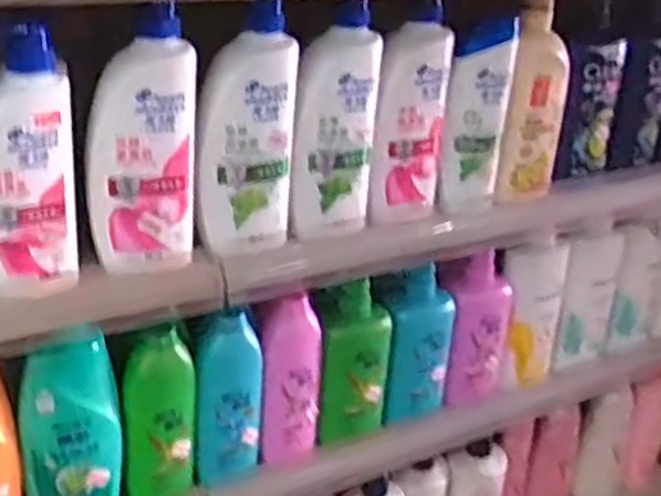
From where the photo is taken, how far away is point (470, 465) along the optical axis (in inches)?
47.03

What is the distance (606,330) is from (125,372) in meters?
0.693

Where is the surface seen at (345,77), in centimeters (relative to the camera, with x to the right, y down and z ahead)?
(1.4, -15.4, 74.9)

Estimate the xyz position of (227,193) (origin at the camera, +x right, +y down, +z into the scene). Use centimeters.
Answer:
(-9.2, -4.9, 74.1)

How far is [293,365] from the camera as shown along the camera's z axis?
2.906ft

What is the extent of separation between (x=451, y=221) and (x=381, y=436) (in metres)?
0.298

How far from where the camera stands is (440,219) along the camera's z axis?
2.989 feet

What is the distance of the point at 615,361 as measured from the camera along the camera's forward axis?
48.63 inches

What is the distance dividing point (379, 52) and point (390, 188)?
150 mm

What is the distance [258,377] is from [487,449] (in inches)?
18.25

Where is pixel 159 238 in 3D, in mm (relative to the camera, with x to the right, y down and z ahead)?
(-148, -8, 717)

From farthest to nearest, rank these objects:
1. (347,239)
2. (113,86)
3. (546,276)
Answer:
(546,276) > (347,239) > (113,86)

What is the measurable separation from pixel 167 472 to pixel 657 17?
0.722 m

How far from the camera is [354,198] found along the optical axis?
0.824 metres

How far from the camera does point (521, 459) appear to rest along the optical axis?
1.274 metres

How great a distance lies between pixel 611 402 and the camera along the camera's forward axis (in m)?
1.296

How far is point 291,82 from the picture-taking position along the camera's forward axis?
72.4cm

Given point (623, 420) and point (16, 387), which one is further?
point (623, 420)

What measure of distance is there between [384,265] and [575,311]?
0.328 metres

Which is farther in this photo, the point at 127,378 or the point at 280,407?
the point at 280,407

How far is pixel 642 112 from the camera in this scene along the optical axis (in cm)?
100.0

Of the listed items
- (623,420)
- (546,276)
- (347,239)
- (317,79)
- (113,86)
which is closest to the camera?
(113,86)

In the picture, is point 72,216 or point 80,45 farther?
point 80,45
